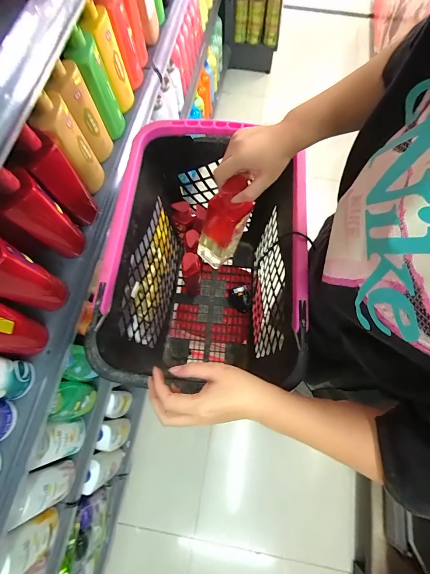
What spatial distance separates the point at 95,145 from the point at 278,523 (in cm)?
154.5

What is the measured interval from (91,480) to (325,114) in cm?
108.5

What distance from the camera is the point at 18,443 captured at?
1.843ft

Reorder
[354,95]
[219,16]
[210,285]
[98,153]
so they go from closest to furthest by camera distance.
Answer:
[354,95], [98,153], [210,285], [219,16]

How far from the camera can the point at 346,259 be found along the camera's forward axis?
0.344 metres

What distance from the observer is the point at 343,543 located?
1.154 meters

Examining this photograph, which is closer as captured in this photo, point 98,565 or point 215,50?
point 98,565

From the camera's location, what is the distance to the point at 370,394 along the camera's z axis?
458 mm

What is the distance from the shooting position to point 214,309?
37.93 inches

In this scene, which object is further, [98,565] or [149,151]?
[98,565]

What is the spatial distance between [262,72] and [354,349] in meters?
2.206

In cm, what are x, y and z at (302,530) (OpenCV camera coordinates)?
(36.2, 101.0, 120.4)

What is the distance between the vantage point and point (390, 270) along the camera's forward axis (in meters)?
0.273

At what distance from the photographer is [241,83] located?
6.407ft

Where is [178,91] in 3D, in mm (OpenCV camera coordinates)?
(-147, -786, 1167)

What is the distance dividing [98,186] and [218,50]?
4.535ft

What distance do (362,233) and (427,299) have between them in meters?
0.107

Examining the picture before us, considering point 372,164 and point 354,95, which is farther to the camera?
point 354,95

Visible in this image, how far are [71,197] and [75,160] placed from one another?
7.7 centimetres

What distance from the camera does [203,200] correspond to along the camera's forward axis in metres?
0.881

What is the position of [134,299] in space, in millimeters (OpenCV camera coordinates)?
(-180, 29, 648)

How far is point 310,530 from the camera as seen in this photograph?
3.948ft

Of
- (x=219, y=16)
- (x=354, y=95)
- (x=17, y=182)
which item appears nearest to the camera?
(x=354, y=95)
